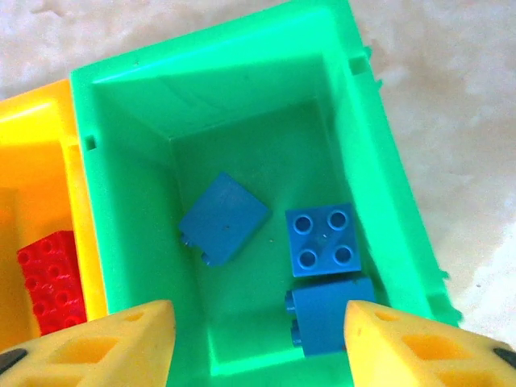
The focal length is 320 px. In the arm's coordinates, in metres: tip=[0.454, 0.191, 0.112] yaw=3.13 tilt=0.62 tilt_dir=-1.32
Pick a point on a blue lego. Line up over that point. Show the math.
Blue lego: at (224, 217)
Where the gripper would land: (288, 279)
Gap right in the picture: about -0.029 m
Gap up in the picture: about 0.035 m
Picture right, in the arm's axes = (cos(yaw), sin(yaw)) = (cos(3.13), sin(3.13)) = (-1.000, 0.012)
Picture up, in the arm's axes = (-sin(yaw), cos(yaw)) = (-0.012, -1.000)
Move = gap right * picture right + gap up * picture up = -0.029 * (-1.000, 0.012) + 0.035 * (-0.012, -1.000) = (0.029, -0.035) m
New position = tip + move = (0.454, 0.191) + (0.029, -0.035) = (0.483, 0.156) m
Length of the move = sqrt(0.029^2 + (-0.035)^2) = 0.045 m
Lined up to begin with (within 0.02 m)? 0.045 >= 0.02, so no
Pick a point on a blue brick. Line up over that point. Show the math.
Blue brick: at (318, 305)
Where the gripper would land: (288, 279)
Gap right in the picture: about 0.016 m
Gap up in the picture: about -0.009 m
Picture right, in the arm's axes = (cos(yaw), sin(yaw)) = (cos(3.13), sin(3.13)) = (-1.000, 0.012)
Picture up, in the arm's axes = (-sin(yaw), cos(yaw)) = (-0.012, -1.000)
Move = gap right * picture right + gap up * picture up = 0.016 * (-1.000, 0.012) + (-0.009) * (-0.012, -1.000) = (-0.016, 0.009) m
New position = tip + move = (0.454, 0.191) + (-0.016, 0.009) = (0.438, 0.200) m
Length of the move = sqrt((-0.016)^2 + 0.009^2) = 0.018 m
Lined up to begin with (within 0.02 m)? 0.018 < 0.02, so yes
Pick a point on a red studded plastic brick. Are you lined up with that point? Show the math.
Red studded plastic brick: at (47, 261)
Where the gripper would land: (288, 279)
Gap right in the picture: about -0.144 m
Gap up in the picture: about 0.010 m
Picture right, in the arm's axes = (cos(yaw), sin(yaw)) = (cos(3.13), sin(3.13)) = (-1.000, 0.012)
Picture up, in the arm's axes = (-sin(yaw), cos(yaw)) = (-0.012, -1.000)
Move = gap right * picture right + gap up * picture up = -0.144 * (-1.000, 0.012) + 0.010 * (-0.012, -1.000) = (0.144, -0.012) m
New position = tip + move = (0.454, 0.191) + (0.144, -0.012) = (0.598, 0.179) m
Length of the move = sqrt(0.144^2 + (-0.012)^2) = 0.144 m
Lined up (within 0.02 m)? 0.144 >= 0.02, so no
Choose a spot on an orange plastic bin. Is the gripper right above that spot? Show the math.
Orange plastic bin: at (43, 191)
Where the gripper would land: (288, 279)
Gap right in the picture: about -0.168 m
Gap up in the picture: about 0.057 m
Picture right, in the arm's axes = (cos(yaw), sin(yaw)) = (cos(3.13), sin(3.13)) = (-1.000, 0.012)
Picture up, in the arm's axes = (-sin(yaw), cos(yaw)) = (-0.012, -1.000)
Move = gap right * picture right + gap up * picture up = -0.168 * (-1.000, 0.012) + 0.057 * (-0.012, -1.000) = (0.167, -0.059) m
New position = tip + move = (0.454, 0.191) + (0.167, -0.059) = (0.621, 0.132) m
Length of the move = sqrt(0.167^2 + (-0.059)^2) = 0.177 m
Lined up (within 0.02 m)? 0.177 >= 0.02, so no
